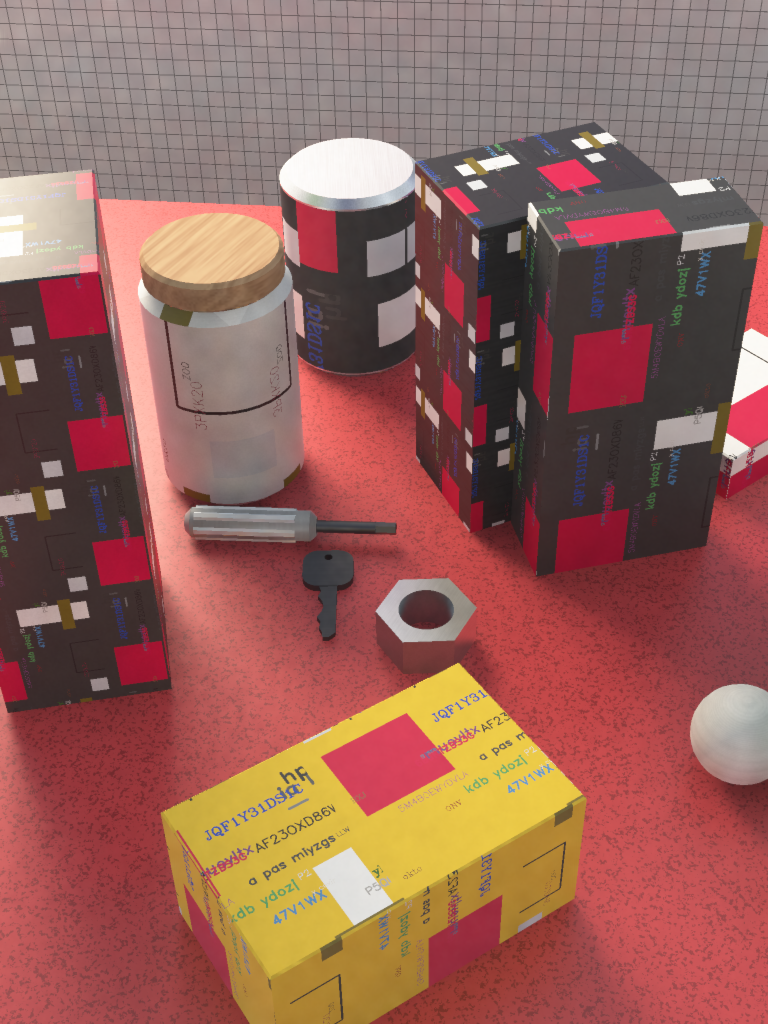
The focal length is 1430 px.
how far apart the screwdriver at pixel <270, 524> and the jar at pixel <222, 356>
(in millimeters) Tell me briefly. About 86 mm, straight-line.
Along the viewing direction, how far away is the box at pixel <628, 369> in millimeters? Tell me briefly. Approximately 600 mm.
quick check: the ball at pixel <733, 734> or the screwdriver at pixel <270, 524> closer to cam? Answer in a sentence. The ball is closer to the camera.
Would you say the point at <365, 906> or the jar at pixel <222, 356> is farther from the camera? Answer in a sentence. It would be the jar at pixel <222, 356>.
